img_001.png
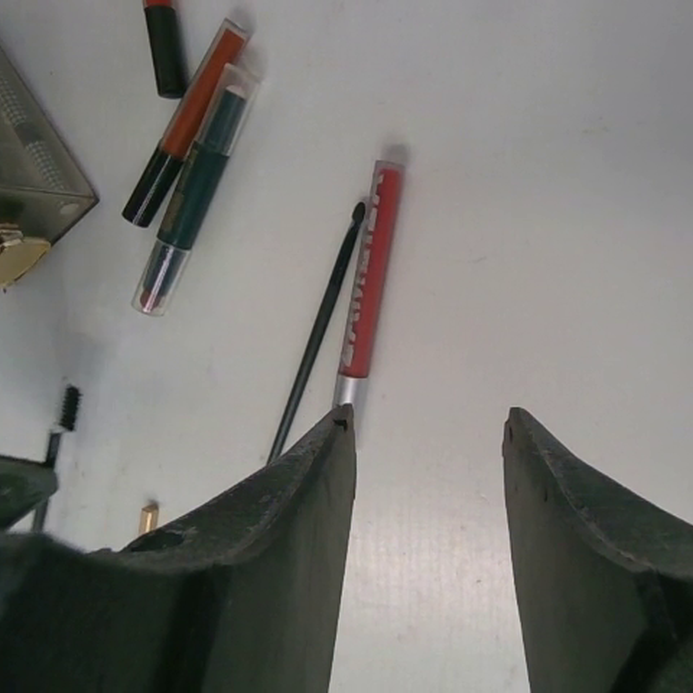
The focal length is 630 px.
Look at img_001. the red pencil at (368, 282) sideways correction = 1.0 inches to the left.
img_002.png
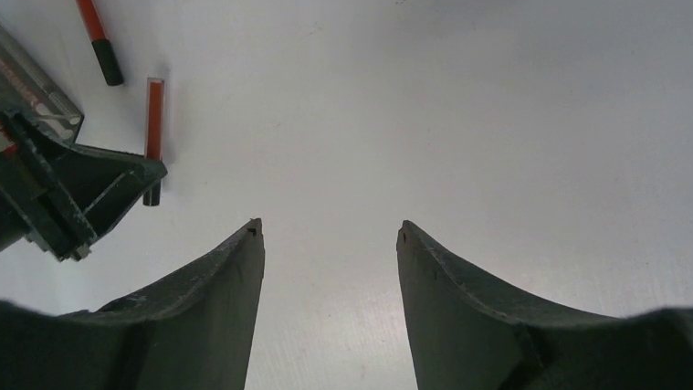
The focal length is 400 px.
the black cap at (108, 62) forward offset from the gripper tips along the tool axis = 8.2 inches.
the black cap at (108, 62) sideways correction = 7.5 inches to the left.
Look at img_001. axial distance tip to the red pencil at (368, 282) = 4.2 inches.
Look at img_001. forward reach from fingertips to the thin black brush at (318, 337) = 4.0 inches.
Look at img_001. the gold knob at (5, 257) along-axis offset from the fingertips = 5.1 inches.
